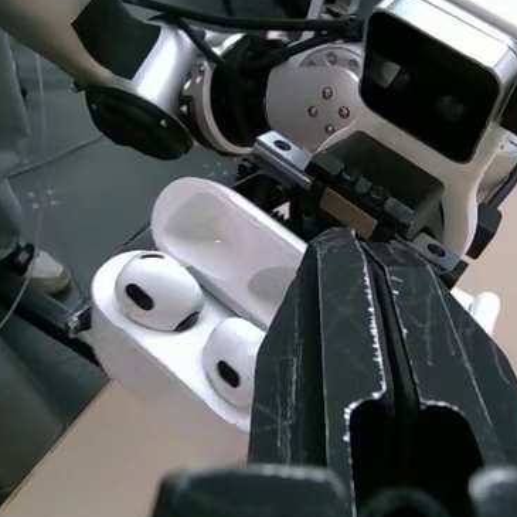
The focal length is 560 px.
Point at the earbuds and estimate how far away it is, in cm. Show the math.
Pixel: (156, 291)
Endpoints: (122, 266), (192, 322)
Apparent span = sqrt((192 - 122)**2 + (322 - 266)**2) = 90 px
Actual span ~ 2.1 cm
Depth = focal length * actual span / apparent span = 560 * 2.1 / 90 = 13.1 cm
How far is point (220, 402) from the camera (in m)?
0.12
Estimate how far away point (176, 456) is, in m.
0.29
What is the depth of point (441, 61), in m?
0.14
